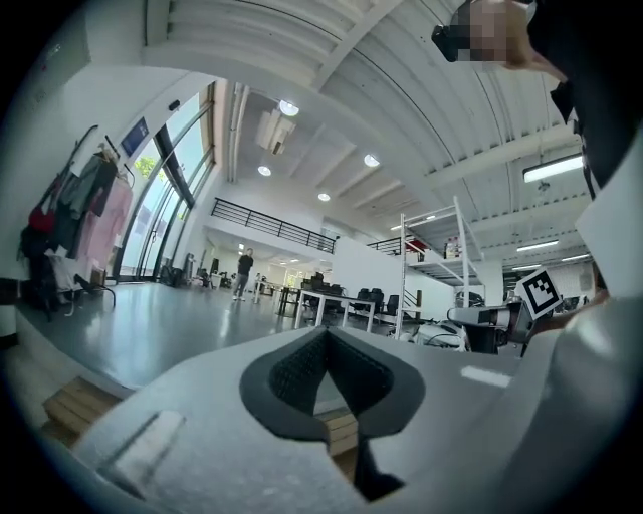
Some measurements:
1. In this picture, how far from the camera is the spot at pixel (306,238)?
709 cm
2. How far do you reckon the spot at pixel (377,150) is from the spot at pixel (207,225)?
634 cm
3. please estimate depth for the spot at pixel (366,161)
440 cm
4. Which of these two is further from the camera: the spot at pixel (207,225), the spot at pixel (377,150)?
the spot at pixel (207,225)
5. Estimate depth: the spot at pixel (279,214).
660 cm
6. Please verify whether the lens is less than 920 cm from the spot at pixel (261,127). Reply YES or NO.
YES
